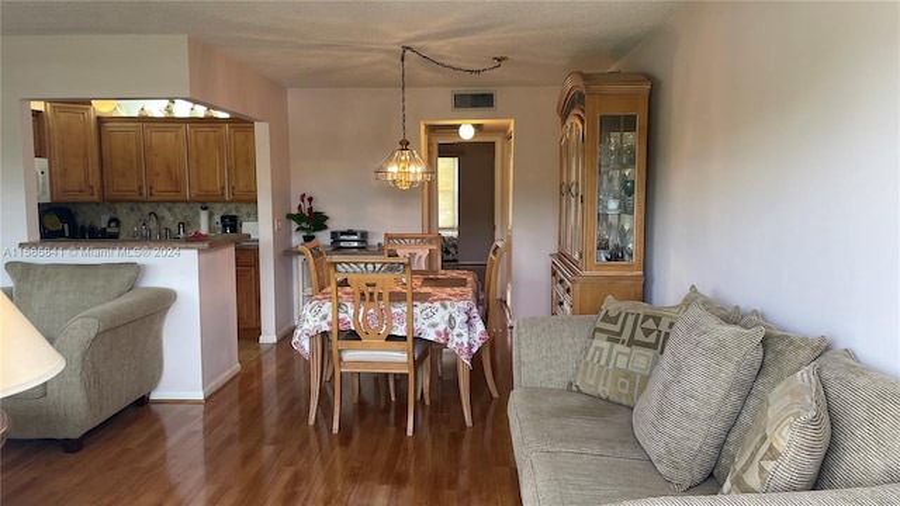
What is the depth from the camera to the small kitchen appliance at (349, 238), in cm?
568.0
